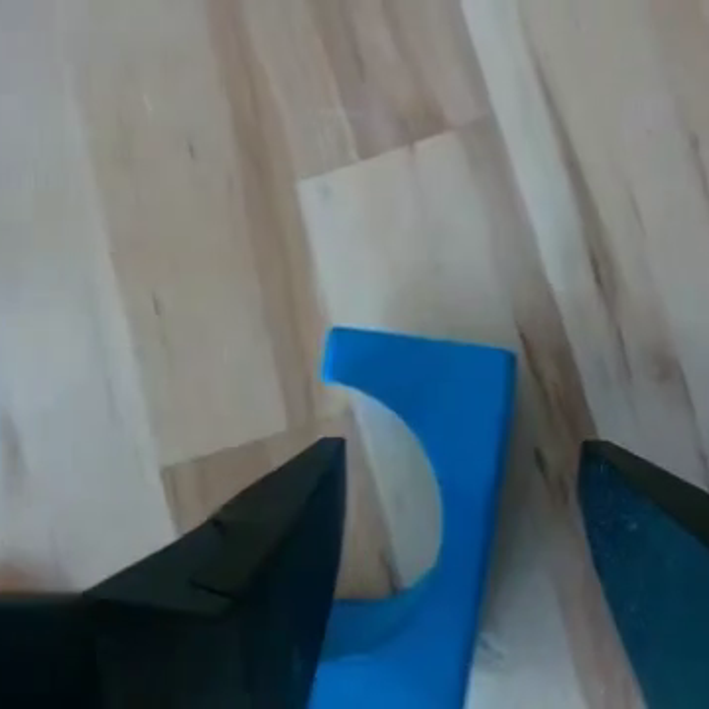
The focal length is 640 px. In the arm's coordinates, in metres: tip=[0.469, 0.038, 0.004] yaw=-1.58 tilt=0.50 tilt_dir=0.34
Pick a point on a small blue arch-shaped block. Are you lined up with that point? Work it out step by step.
Small blue arch-shaped block: at (396, 660)
Where the gripper would land: (475, 471)
Offset right in the image ≈ -0.010 m
Offset up in the image ≈ -0.027 m
Image right, in the arm's axes = (cos(yaw), sin(yaw)) = (cos(-1.58), sin(-1.58)) = (-0.009, -1.000)
Image up, in the arm's axes = (-sin(yaw), cos(yaw)) = (1.000, -0.009)
Move = offset right × image right + offset up × image up = -0.010 × (-0.009, -1.000) + (-0.027) × (1.000, -0.009) = (-0.027, 0.010) m
Goal = tip + move = (0.469, 0.038) + (-0.027, 0.010) = (0.442, 0.048) m
Length of the move = √((-0.027)² + 0.010²) = 0.029 m
Lined up (within 0.02 m)? 0.029 ≥ 0.02, so no
